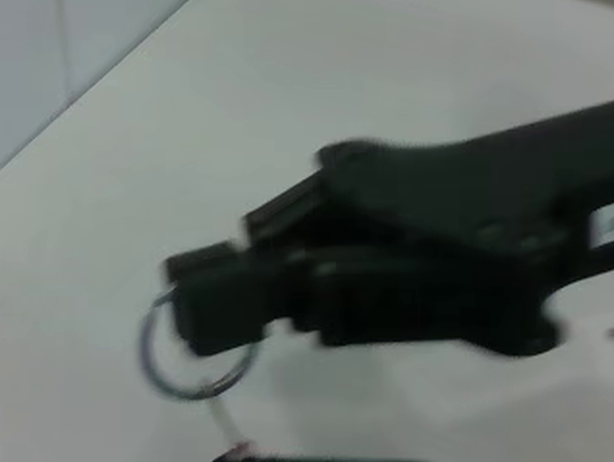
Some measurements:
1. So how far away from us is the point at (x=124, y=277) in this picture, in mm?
Close to 542 mm.
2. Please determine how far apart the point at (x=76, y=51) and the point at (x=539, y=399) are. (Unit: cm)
~29.2 cm
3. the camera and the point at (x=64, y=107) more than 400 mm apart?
Yes
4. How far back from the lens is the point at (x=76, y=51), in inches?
It's roughly 24.0 in from the lens.
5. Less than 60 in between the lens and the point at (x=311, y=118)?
Yes
